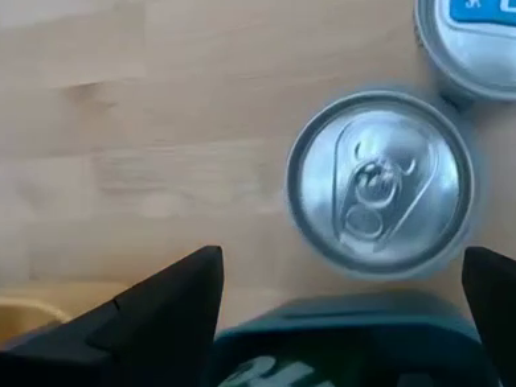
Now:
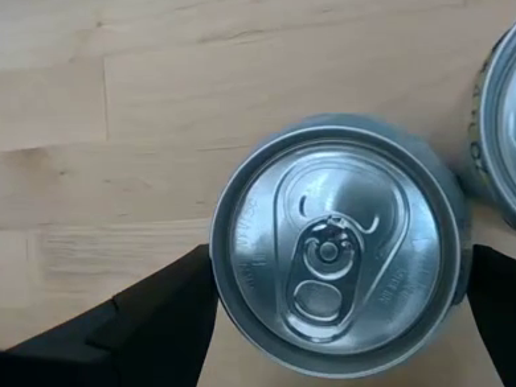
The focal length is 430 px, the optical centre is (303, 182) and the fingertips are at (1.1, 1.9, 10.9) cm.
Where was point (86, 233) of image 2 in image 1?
[134, 155]
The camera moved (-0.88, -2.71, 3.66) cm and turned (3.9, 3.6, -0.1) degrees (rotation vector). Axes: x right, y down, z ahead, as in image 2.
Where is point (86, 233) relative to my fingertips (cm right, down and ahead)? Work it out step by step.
Match in image 1: (134, 155)
Lens distortion: small
Corrected for the turn = (134, 155) rotated by (-3.9, -3.6, 0.1) degrees = (102, 184)
Parallax in y = 184 - 233 = -49 px
Pixels from centre = 184 - 182 = 2 px
Depth = (focal length · move down - pixels from centre · move ahead) / parallax = (430 · (-2.71) - 2 · 3.66) / (-49) = (-1165.3 - 7.32) / (-49) = -1172.62 / (-49) = 23.9 cm
Right of the camera = (x - centre x) · depth / focal length = (86 - 303) · 23.9 / 430 = -12.1 cm
Down from the camera = (y - centre y) · depth / focal length = (233 - 182) · 23.9 / 430 = 2.8 cm
Offset = (right, down, depth) - fingertips = (-12.1, 2.8, 23.9) - (1.1, 1.9, 10.9) = (-13.2, 0.9, 13.0) cm
Is that point where the fingertips would close? no
